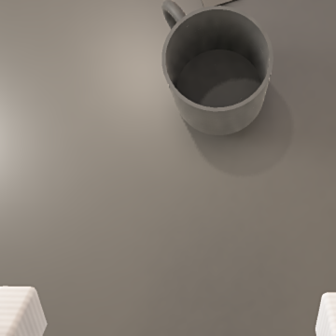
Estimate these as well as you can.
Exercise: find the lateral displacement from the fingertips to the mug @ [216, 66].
0.002 m right
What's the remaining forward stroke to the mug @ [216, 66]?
0.325 m
